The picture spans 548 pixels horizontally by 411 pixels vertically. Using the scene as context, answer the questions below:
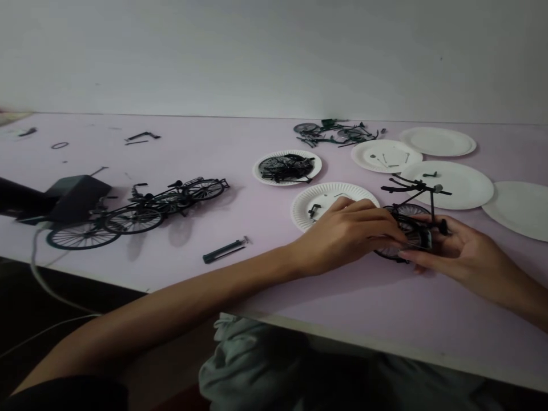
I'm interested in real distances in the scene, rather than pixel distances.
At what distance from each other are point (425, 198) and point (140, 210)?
0.49m

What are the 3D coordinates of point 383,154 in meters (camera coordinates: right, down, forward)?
(0.245, -0.154, 0.362)

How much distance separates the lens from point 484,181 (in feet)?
0.80

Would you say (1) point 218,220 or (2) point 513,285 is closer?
(2) point 513,285

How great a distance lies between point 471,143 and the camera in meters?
0.32

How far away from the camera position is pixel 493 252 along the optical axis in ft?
0.45

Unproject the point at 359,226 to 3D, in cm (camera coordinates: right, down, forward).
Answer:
(8.1, 2.6, 15.8)

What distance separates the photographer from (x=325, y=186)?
12.96 inches

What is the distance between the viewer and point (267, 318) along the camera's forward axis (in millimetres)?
223

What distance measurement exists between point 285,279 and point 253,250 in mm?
108

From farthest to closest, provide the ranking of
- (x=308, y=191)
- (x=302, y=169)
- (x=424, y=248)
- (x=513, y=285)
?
(x=302, y=169) > (x=308, y=191) > (x=424, y=248) > (x=513, y=285)

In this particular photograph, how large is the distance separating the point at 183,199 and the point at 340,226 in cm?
30.0

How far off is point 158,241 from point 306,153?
1.182 ft

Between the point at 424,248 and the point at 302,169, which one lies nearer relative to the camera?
the point at 424,248

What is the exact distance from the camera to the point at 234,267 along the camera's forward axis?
9.04 inches

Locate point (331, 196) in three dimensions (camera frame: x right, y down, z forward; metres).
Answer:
(0.106, -0.021, 0.322)

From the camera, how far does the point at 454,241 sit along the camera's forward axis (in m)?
0.17

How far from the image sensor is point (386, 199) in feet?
0.93

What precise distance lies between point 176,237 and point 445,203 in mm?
466

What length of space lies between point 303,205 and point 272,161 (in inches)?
6.89

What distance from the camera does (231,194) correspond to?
40.4 cm

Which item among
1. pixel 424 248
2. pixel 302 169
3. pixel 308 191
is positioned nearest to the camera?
pixel 424 248

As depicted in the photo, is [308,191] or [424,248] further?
[308,191]
